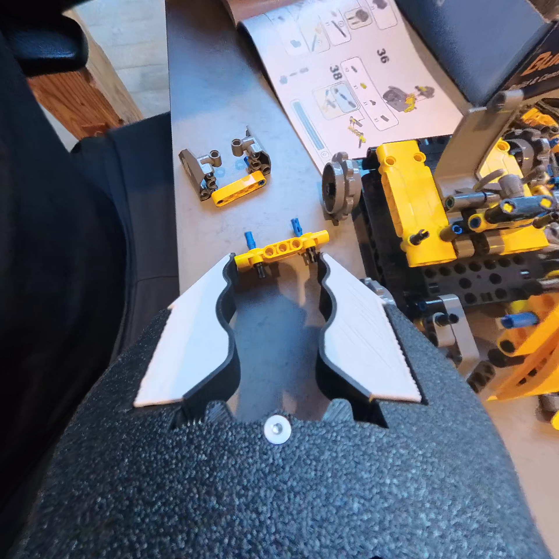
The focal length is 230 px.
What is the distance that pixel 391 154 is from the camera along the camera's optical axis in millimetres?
132

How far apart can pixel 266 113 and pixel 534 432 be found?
27.4 cm

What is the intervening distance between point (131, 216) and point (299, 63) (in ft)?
0.719

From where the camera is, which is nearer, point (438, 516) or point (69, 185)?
point (438, 516)

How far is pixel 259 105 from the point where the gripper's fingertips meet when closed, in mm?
134

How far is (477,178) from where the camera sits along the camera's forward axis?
0.416 feet

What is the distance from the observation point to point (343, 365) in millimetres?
70

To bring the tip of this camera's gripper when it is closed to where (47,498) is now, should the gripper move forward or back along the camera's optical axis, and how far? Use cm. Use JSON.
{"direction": "back", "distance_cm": 10.8}

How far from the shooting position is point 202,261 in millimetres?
159

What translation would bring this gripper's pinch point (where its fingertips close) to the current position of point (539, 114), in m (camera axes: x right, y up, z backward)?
(0.199, 0.112, -0.026)

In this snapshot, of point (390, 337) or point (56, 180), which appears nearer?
point (390, 337)

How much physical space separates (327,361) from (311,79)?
22.3 cm

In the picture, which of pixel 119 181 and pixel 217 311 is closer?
pixel 217 311

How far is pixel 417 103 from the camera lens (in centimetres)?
18.9

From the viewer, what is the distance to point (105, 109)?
0.737 m

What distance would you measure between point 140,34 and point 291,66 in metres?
1.582

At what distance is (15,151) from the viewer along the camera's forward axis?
155 mm

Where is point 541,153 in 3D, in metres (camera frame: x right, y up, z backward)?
(0.150, 0.072, -0.134)

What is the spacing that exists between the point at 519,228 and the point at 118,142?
39.1 cm

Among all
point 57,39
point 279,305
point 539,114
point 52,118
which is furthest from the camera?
point 52,118

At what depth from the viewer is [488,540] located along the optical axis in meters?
0.038

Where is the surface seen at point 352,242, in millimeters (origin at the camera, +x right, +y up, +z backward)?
(50, 25, -161)

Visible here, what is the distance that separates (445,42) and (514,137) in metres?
0.112

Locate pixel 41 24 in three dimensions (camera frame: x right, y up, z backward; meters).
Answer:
(-0.245, 0.262, -0.241)

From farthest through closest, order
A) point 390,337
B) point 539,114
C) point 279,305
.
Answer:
point 539,114
point 279,305
point 390,337

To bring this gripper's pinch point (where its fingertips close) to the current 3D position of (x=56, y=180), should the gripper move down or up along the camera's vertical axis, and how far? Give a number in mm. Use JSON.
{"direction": "up", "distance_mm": 65}

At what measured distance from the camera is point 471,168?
0.127 metres
